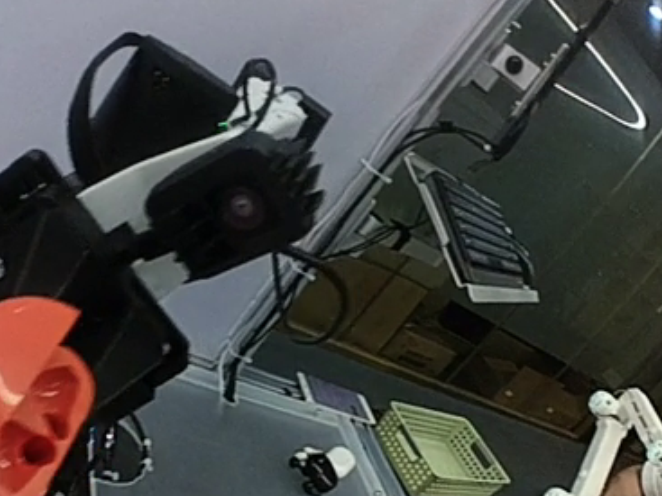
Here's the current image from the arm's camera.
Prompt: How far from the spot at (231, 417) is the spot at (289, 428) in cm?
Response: Roughly 10.1 centimetres

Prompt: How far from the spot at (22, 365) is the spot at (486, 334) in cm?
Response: Roughly 346.1 centimetres

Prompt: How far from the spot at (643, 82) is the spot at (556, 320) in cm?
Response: Roughly 153.7 centimetres

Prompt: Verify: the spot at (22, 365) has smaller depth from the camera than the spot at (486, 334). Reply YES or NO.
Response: YES

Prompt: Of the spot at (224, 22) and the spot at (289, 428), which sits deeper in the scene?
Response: The spot at (289, 428)

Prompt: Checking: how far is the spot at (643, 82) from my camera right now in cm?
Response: Roughly 294.0 centimetres

